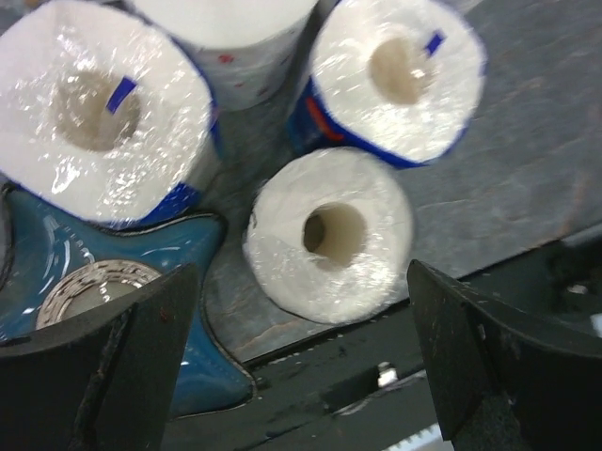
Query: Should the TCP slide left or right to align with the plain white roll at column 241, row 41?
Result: left
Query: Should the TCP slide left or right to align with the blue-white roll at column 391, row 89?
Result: right
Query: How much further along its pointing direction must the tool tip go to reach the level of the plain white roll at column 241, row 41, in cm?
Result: about 11.2 cm
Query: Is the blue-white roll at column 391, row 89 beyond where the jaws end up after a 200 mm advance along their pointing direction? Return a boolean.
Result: false
